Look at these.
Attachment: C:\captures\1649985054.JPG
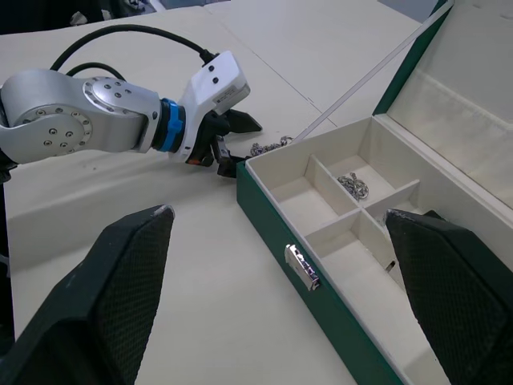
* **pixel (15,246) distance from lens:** 28.7 centimeters.
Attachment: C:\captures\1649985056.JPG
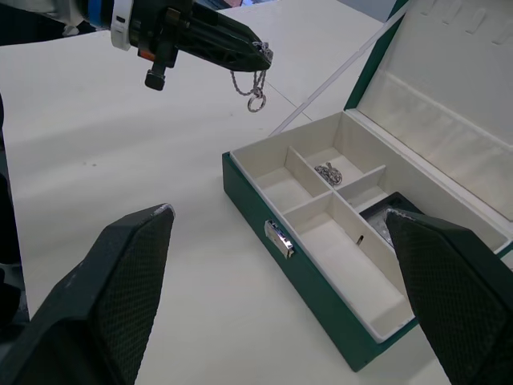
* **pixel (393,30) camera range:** 32.6 centimeters.
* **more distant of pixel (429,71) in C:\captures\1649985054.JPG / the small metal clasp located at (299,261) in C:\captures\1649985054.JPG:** Pixel (429,71) in C:\captures\1649985054.JPG.
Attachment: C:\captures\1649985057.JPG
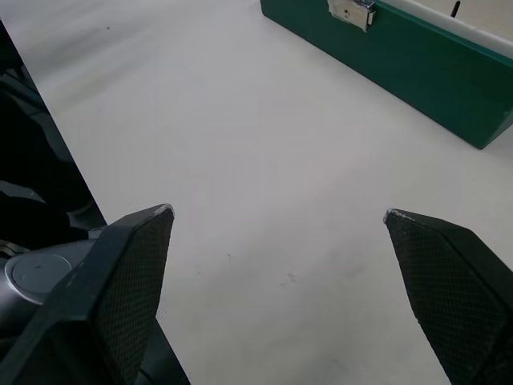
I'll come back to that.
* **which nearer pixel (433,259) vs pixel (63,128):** Pixel (433,259).
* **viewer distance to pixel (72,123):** 26.3 centimeters.
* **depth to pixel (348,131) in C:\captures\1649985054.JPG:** 33.6 centimeters.
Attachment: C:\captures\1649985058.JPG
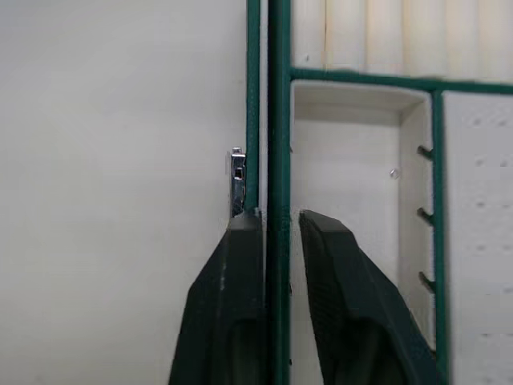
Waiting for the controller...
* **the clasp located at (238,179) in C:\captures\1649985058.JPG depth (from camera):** 10.3 centimeters.
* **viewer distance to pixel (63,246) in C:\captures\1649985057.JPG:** 37.1 centimeters.
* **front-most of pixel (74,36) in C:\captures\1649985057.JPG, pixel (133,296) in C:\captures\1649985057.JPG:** Pixel (133,296) in C:\captures\1649985057.JPG.
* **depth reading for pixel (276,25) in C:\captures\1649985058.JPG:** 10.0 centimeters.
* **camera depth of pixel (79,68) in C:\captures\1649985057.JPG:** 30.3 centimeters.
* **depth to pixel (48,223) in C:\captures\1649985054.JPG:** 30.3 centimeters.
